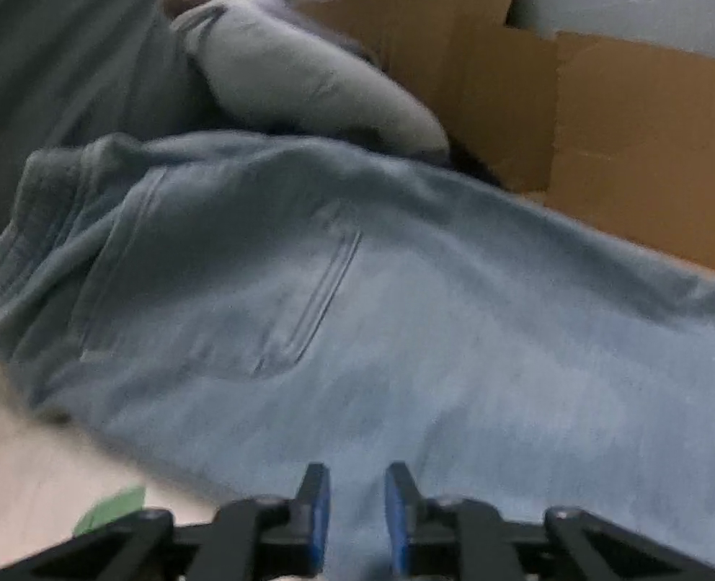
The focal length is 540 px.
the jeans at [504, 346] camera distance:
299 mm
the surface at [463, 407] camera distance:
263 mm
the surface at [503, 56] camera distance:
521 mm
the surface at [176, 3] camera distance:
464 mm
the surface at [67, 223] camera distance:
309 mm
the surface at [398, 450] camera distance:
240 mm
